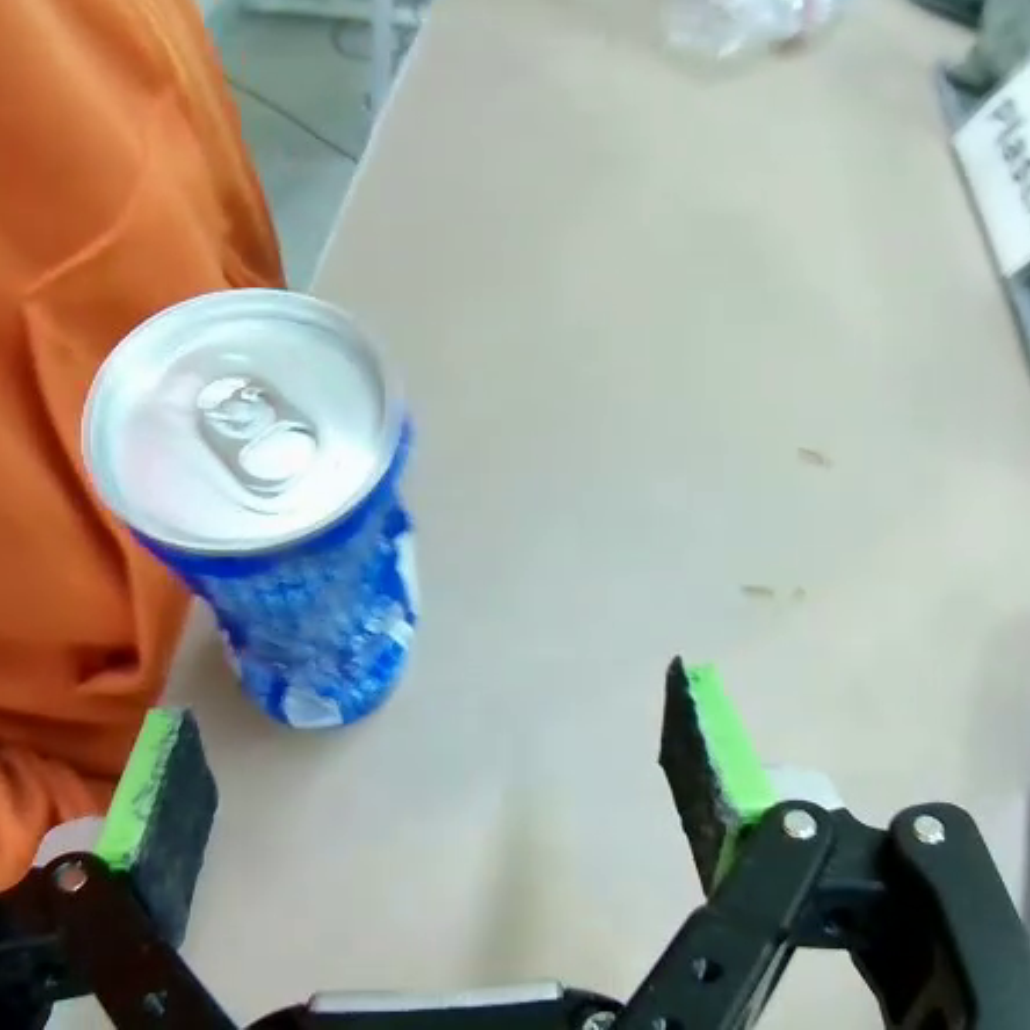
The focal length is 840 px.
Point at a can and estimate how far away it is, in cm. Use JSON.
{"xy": [263, 509], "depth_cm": 12.5}
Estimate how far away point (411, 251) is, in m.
0.318
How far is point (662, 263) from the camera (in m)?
0.316
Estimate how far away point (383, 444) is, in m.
0.130
